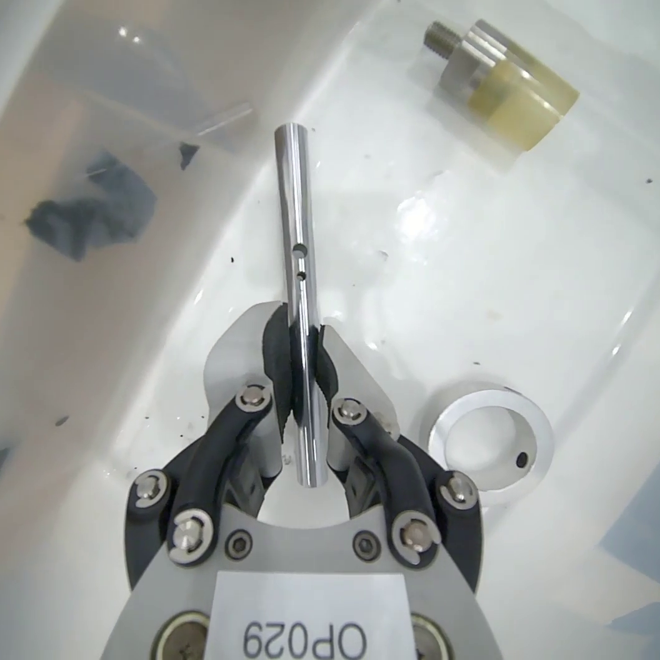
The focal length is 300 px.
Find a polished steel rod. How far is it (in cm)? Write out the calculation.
Location: (292, 136)
Edges: (290, 123), (314, 486)
Size in pixels = sqrt((314 - 290)^2 + (486 - 123)^2) = 364 px
Actual size: about 15.0 cm
Depth = focal length * actual size / size in pixels = 300 * 15.0 / 364 = 12.4 cm
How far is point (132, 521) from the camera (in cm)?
6.5
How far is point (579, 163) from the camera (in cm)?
11.2
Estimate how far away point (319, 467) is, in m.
0.130
